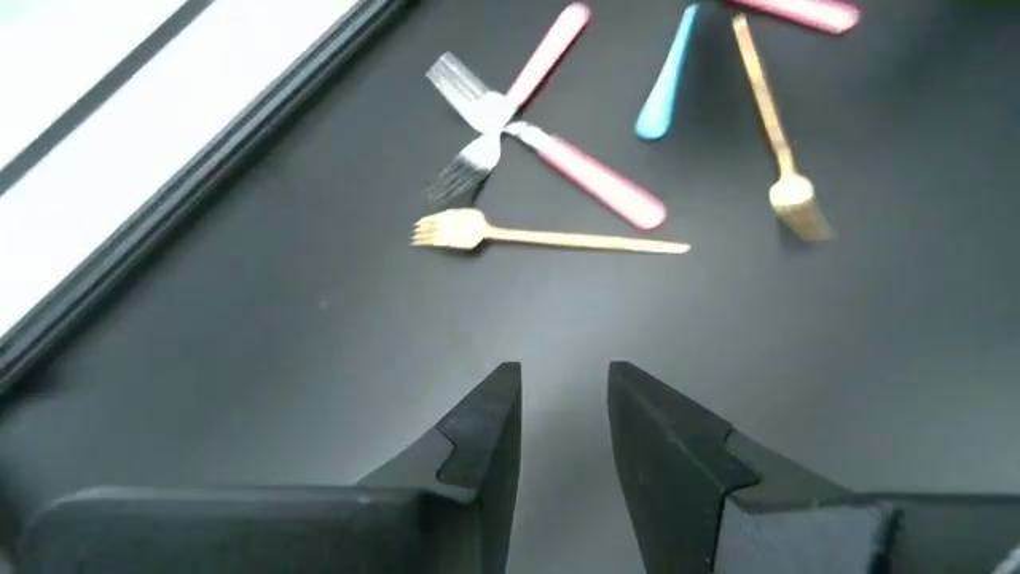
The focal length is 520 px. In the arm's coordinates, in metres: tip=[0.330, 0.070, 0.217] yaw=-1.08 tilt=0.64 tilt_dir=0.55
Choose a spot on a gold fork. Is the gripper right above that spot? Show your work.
Gold fork: pixel (542, 239)
Going straight down, the gripper lands at: (550, 426)
Error right in the picture: about -0.001 m
Error up in the picture: about 0.123 m
Picture right, in the arm's axes = (cos(yaw), sin(yaw)) = (cos(-1.08), sin(-1.08)) = (0.471, -0.882)
Picture up, in the arm's axes = (-sin(yaw), cos(yaw)) = (0.882, 0.471)
Move = error right * picture right + error up * picture up = -0.001 * (0.471, -0.882) + 0.123 * (0.882, 0.471) = (0.108, 0.059) m
Target = tip + move = (0.330, 0.070) + (0.108, 0.059) = (0.438, 0.129) m
Length of the move = sqrt(0.108^2 + 0.059^2) = 0.123 m
Lined up (within 0.02 m)? 0.123 >= 0.02, so no
